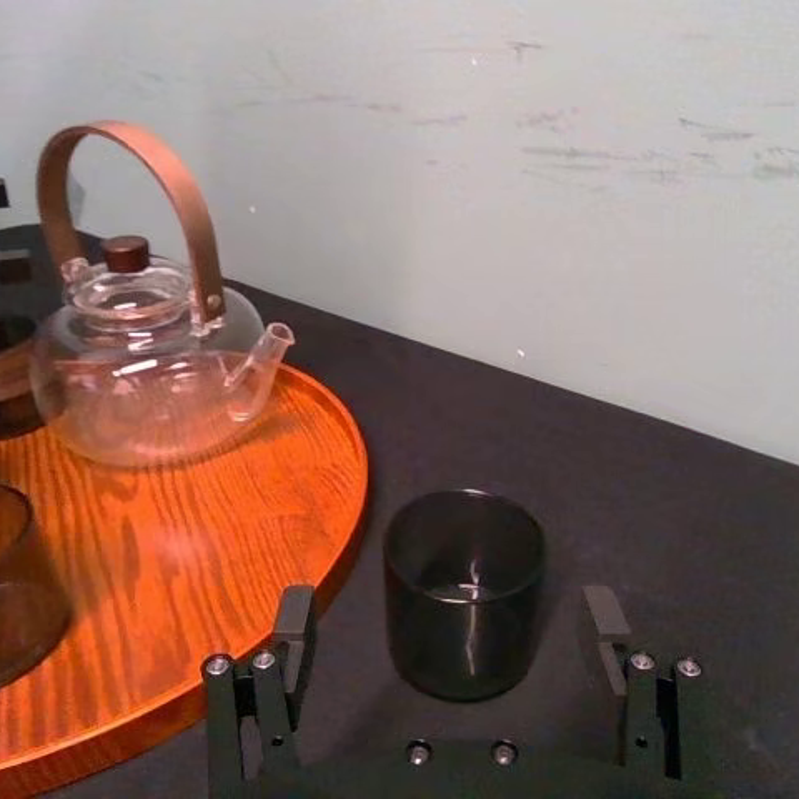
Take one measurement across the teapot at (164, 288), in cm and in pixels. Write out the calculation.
Actual size ≈ 17.4 cm
Opposite edges: (158, 463), (169, 149)
Size in pixels = √((169 - 158)² + (463 - 149)²) = 314 px
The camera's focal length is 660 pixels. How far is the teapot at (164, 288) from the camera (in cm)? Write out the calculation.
Depth = focal length × actual size / size in pixels = 660 × 17.4 / 314 = 36.6 cm
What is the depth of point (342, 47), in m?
0.491
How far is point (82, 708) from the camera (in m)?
0.262
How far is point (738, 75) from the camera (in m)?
0.351
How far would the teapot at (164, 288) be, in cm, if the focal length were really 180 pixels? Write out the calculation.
Depth = focal length × actual size / size in pixels = 180 × 17.4 / 314 = 10.0 cm
